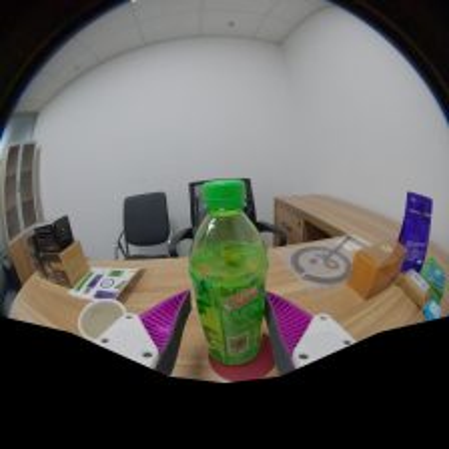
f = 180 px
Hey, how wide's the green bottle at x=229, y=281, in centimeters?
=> 4.9 cm, roughly.
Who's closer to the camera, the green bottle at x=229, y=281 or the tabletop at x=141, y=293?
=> Going with the green bottle.
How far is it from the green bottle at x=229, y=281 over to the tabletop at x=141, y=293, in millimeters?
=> I'd say 281 mm.
